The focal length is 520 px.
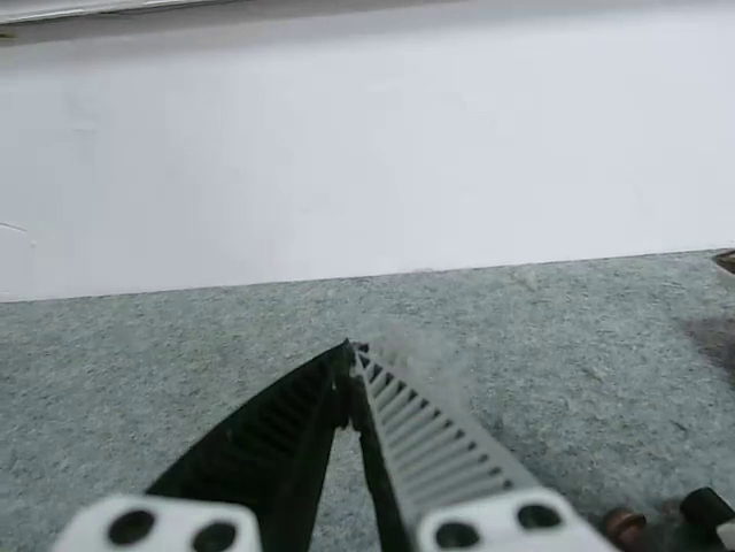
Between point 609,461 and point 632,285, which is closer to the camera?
point 609,461

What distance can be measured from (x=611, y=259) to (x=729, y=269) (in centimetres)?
8.8

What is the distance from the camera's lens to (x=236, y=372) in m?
0.36

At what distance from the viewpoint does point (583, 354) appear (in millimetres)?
343

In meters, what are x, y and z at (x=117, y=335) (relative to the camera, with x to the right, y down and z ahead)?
(-0.200, 0.047, 0.418)

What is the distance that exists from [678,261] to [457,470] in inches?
17.25

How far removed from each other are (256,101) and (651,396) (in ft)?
1.13

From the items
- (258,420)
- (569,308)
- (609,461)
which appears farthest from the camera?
(569,308)

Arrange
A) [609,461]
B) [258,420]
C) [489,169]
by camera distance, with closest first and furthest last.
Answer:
[258,420]
[609,461]
[489,169]

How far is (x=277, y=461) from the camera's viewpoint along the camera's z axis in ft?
0.29

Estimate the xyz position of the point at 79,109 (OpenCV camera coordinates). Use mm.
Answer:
(-229, -133, 414)

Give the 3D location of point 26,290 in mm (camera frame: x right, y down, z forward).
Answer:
(-317, 13, 485)

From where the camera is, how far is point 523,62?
0.40 m

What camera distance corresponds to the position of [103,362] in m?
0.38

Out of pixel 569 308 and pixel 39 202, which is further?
pixel 39 202

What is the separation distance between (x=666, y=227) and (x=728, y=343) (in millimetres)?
144

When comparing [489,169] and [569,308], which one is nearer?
[569,308]

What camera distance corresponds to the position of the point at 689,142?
16.58 inches

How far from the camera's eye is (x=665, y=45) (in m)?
0.39

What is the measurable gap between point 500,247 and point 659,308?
0.14 m

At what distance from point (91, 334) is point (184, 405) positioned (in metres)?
0.14

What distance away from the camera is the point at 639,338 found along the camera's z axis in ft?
1.16

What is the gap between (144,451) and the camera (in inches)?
11.82
